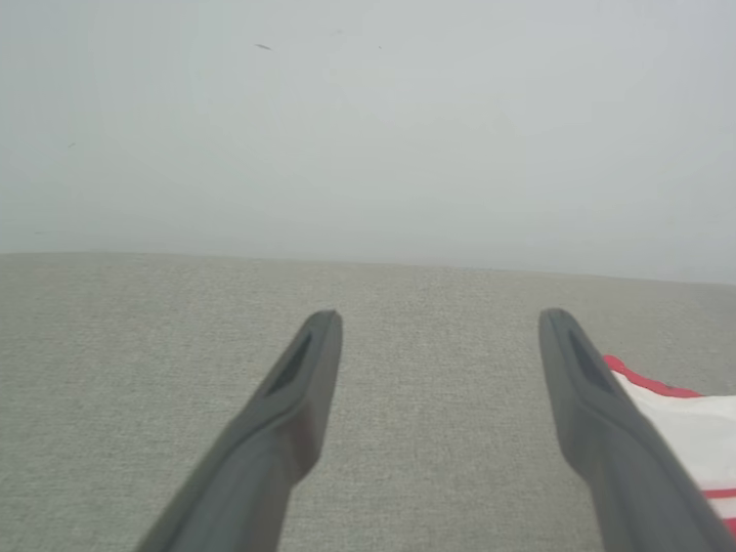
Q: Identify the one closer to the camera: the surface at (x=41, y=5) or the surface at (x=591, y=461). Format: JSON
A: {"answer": "surface at (x=591, y=461)"}
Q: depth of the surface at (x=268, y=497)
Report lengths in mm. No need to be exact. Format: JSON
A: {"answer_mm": 71}
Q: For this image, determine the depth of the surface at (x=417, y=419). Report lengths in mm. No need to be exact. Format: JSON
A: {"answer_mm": 294}
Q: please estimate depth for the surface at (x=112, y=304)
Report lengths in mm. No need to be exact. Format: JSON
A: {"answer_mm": 401}
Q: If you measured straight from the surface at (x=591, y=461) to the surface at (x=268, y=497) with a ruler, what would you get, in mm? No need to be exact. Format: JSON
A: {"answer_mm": 48}
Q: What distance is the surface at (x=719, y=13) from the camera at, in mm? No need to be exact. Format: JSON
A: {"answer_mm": 498}
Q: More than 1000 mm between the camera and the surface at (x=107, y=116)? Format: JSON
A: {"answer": false}
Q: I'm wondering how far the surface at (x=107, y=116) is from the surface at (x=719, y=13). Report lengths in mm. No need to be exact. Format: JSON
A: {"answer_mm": 678}
